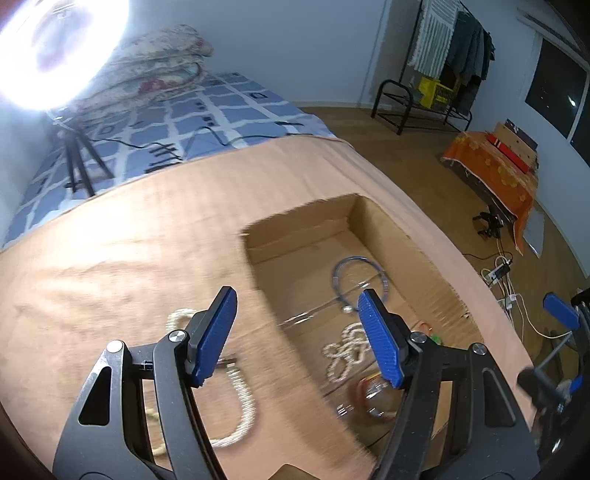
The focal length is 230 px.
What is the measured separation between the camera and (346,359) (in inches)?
7.77

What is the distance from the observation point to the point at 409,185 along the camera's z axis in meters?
1.05

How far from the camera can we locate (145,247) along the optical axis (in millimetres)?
257

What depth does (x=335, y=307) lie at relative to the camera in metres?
0.24

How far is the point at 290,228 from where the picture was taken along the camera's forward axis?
25.7cm

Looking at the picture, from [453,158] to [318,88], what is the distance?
3.718 ft

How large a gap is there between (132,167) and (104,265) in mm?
265

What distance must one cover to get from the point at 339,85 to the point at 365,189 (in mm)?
1647

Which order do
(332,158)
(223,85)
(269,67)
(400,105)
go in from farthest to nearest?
1. (400,105)
2. (269,67)
3. (223,85)
4. (332,158)

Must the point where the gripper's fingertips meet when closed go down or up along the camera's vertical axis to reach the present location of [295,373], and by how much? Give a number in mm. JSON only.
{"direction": "down", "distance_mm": 100}

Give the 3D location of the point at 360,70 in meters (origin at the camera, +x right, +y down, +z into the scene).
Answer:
(0.548, -1.374, 1.513)

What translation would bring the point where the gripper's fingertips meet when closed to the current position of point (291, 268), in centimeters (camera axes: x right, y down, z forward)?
(-0.4, 0.5, 13.2)

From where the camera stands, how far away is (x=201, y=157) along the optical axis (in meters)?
0.40

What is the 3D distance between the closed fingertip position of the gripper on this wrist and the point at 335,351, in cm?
11.9

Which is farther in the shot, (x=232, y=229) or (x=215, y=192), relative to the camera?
(x=215, y=192)

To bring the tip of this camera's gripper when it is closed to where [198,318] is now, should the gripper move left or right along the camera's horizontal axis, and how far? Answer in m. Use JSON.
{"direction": "left", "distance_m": 0.040}

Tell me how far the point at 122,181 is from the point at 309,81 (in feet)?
5.13

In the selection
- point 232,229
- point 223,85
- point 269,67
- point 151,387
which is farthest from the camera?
point 269,67

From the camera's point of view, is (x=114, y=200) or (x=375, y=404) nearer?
(x=375, y=404)

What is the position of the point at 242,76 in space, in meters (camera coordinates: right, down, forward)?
(-0.285, -0.839, 0.988)

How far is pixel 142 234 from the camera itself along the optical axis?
26.8cm

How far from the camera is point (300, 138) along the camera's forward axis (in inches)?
18.95

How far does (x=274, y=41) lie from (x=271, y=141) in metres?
1.21

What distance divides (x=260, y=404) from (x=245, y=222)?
227 millimetres

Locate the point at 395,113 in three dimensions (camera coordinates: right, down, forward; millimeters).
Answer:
(981, -1176, 1862)

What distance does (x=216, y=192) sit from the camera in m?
0.34

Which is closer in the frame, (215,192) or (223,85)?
(215,192)
